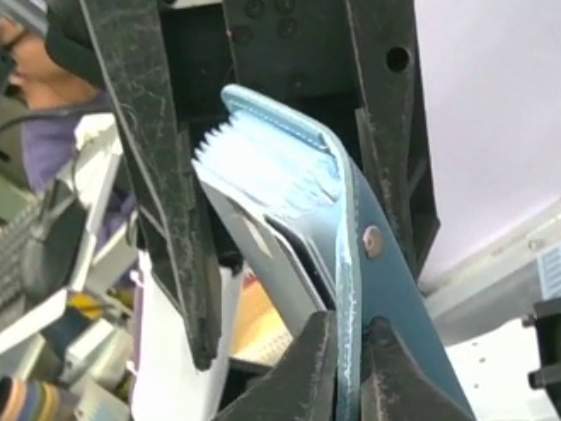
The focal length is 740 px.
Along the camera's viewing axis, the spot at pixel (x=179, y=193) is 21 cm out.
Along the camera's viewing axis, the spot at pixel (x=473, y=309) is 76 cm out.
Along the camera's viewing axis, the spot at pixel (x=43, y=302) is 63 cm out.
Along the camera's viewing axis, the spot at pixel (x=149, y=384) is 48 cm out.
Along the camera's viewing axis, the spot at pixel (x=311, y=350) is 12 cm out.
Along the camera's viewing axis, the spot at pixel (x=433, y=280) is 85 cm out.
